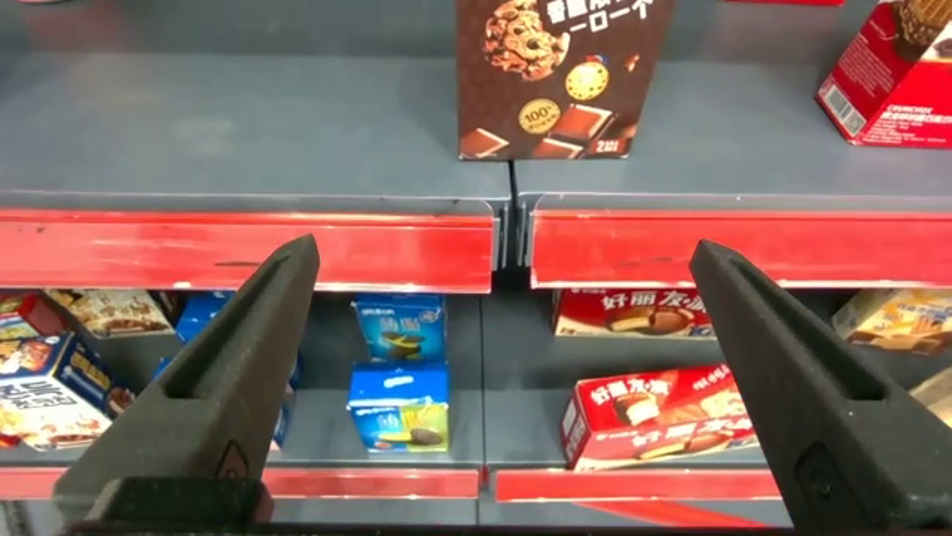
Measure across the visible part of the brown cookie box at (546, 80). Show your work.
Real size ≈ 8.8 cm
Opposite edges: (457, 80), (650, 80)
Size in pixels = 650 - 457 = 193 px
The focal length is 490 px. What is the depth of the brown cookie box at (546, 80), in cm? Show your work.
Depth = focal length × real size / size in pixels = 490 × 8.8 / 193 = 22.3 cm
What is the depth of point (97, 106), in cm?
28.8
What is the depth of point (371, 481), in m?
0.56
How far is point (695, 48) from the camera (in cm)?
32.9
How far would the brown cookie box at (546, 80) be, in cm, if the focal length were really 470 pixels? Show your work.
Depth = focal length × real size / size in pixels = 470 × 8.8 / 193 = 21.4 cm
